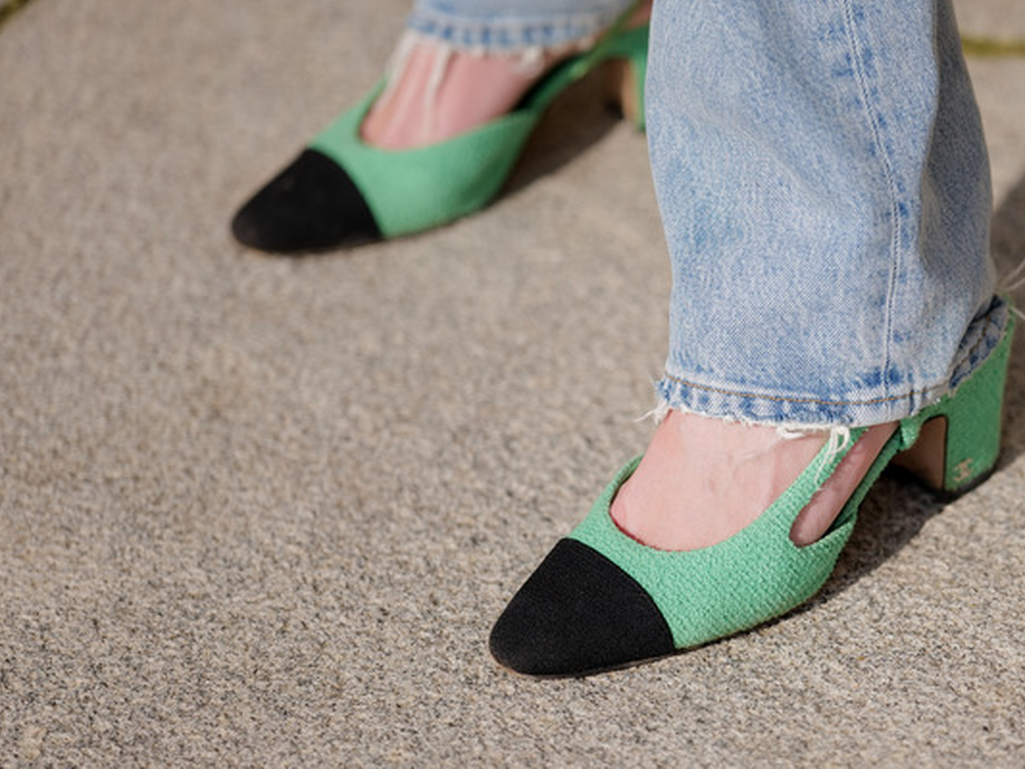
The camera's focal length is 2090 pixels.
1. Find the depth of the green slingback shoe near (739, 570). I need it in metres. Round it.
0.83 m
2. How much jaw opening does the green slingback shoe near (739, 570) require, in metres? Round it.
0.08 m
